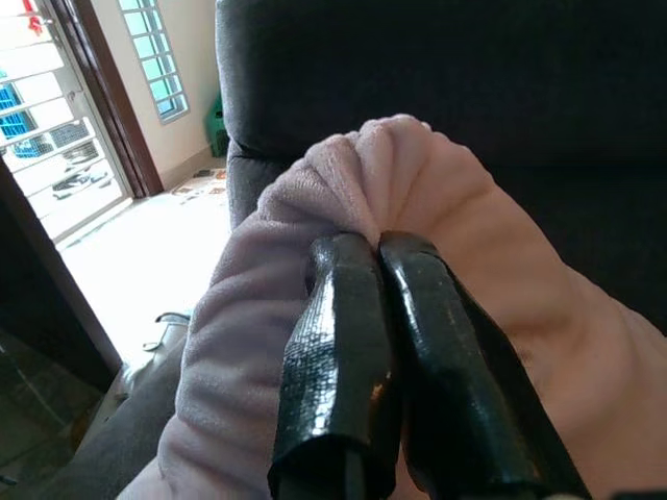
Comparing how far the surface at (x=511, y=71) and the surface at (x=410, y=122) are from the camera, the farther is the surface at (x=511, y=71).
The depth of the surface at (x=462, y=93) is 345 millimetres.
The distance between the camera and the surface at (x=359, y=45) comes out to 361 millimetres.
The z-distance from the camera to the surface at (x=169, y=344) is 958 millimetres.
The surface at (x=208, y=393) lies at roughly 108 millimetres from the camera.
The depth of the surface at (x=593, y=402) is 103 millimetres.
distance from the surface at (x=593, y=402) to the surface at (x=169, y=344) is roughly 981 millimetres
